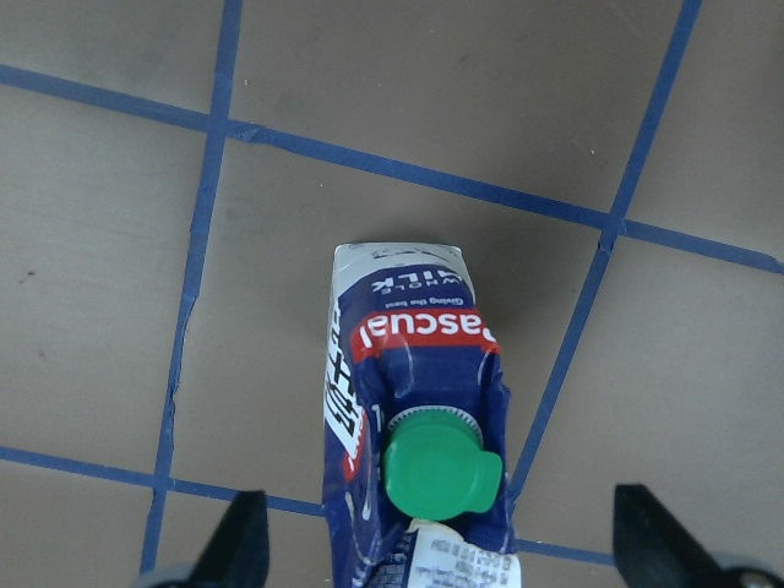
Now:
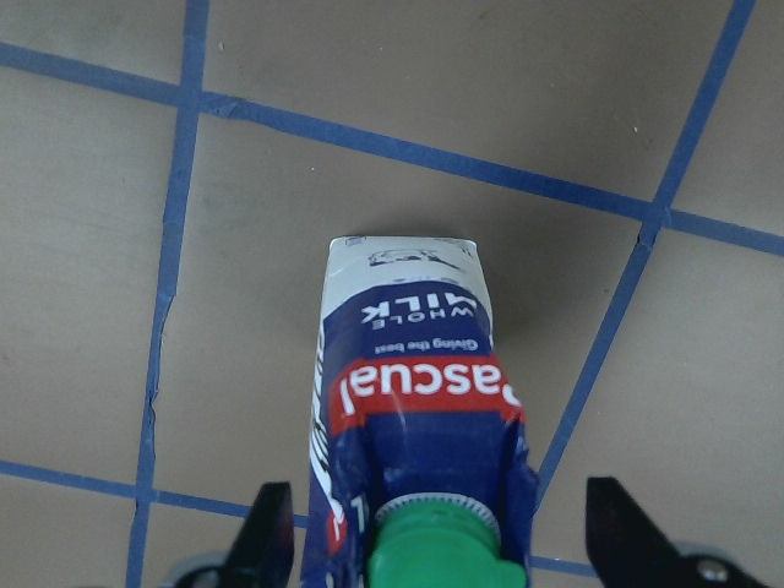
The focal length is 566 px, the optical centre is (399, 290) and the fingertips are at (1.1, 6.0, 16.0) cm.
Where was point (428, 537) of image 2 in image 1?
[429, 431]
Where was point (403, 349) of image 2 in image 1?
[407, 305]
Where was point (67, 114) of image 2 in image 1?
[113, 138]
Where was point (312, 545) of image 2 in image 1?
[331, 480]
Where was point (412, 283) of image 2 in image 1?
[410, 266]
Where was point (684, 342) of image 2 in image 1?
[643, 336]
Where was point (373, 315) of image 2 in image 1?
[380, 286]
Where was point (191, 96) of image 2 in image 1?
[219, 123]
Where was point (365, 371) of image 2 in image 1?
[379, 318]
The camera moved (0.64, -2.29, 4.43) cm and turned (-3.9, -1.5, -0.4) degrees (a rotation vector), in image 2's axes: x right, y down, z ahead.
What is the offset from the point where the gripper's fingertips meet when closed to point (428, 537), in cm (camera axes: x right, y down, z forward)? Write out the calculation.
In image 1: (429, 431)
Lens distortion: small
Corrected for the turn = (429, 431) rotated by (3.9, 1.5, 0.4) degrees = (443, 391)
Parallax in y = 391 - 537 = -146 px
Pixels from centre = 391 - 290 = 101 px
Depth = (focal length * move down - pixels from centre * move ahead) / parallax = (566 * (-2.29) - 101 * 4.43) / (-146) = (-1296.14 - 447.43) / (-146) = -1743.57 / (-146) = 11.9 cm
Right of the camera = (x - centre x) * depth / focal length = (428 - 399) * 11.9 / 566 = 0.6 cm
Down from the camera = (y - centre y) * depth / focal length = (537 - 290) * 11.9 / 566 = 5.2 cm
From the fingertips = (right, down, depth) - fingertips = (0.6, 5.2, 11.9) - (1.1, 6.0, 16.0) = (-0.5, -0.8, -4.1) cm
Would the fingertips close on that exact spot? maybe
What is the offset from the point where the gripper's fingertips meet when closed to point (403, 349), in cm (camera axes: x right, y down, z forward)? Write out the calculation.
In image 1: (407, 305)
Lens distortion: small
Corrected for the turn = (407, 305) rotated by (3.9, 1.5, 0.4) degrees = (422, 267)
Parallax in y = 267 - 349 = -82 px
Pixels from centre = 267 - 290 = -23 px
Depth = (focal length * move down - pixels from centre * move ahead) / parallax = (566 * (-2.29) - (-23) * 4.43) / (-82) = (-1296.14 - (-101.89)) / (-82) = -1194.25 / (-82) = 14.6 cm
Right of the camera = (x - centre x) * depth / focal length = (403 - 399) * 14.6 / 566 = 0.1 cm
Down from the camera = (y - centre y) * depth / focal length = (349 - 290) * 14.6 / 566 = 1.5 cm
From the fingertips = (right, down, depth) - fingertips = (0.1, 1.5, 14.6) - (1.1, 6.0, 16.0) = (-1.0, -4.5, -1.4) cm
Would the fingertips close on that exact spot? no
